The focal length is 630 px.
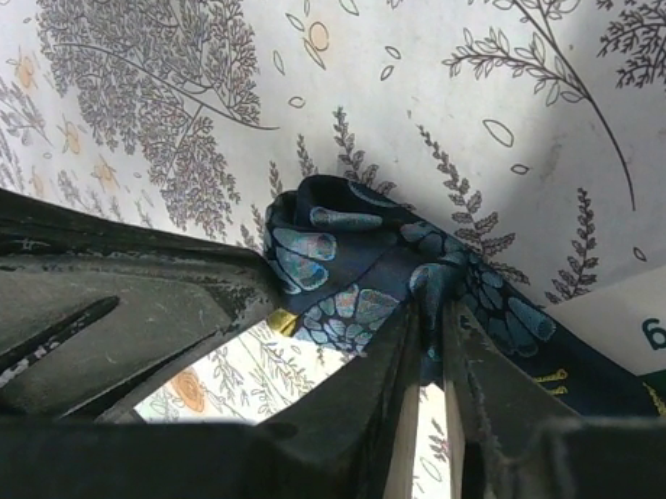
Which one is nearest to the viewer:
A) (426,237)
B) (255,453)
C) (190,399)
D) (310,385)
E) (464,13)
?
(255,453)

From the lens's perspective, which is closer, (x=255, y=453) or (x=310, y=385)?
(x=255, y=453)

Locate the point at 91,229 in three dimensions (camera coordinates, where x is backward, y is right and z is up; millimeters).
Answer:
(-157, -56, 5)

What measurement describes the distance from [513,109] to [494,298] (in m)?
0.043

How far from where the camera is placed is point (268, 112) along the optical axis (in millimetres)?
191

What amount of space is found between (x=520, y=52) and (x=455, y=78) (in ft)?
0.059

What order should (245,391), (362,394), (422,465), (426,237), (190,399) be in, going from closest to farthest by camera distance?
(362,394) < (426,237) < (422,465) < (245,391) < (190,399)

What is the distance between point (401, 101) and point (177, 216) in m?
0.131

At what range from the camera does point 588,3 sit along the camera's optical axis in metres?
0.109

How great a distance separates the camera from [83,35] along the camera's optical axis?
0.263 meters

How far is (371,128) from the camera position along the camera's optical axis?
0.161 m

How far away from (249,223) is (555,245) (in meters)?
0.116

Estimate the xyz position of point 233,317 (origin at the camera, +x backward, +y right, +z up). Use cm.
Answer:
(-15.7, -2.3, -1.6)

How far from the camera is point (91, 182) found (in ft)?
1.004

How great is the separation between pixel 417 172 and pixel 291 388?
112 mm

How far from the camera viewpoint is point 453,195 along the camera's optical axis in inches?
5.83

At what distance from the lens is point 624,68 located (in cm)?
10.8

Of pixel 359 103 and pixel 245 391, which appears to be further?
pixel 245 391

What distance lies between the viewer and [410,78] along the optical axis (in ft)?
0.480

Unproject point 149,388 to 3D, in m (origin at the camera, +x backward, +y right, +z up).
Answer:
(-0.162, -0.044, -0.034)

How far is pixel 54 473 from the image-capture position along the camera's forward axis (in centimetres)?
3.6

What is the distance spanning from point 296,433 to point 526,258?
0.081 m
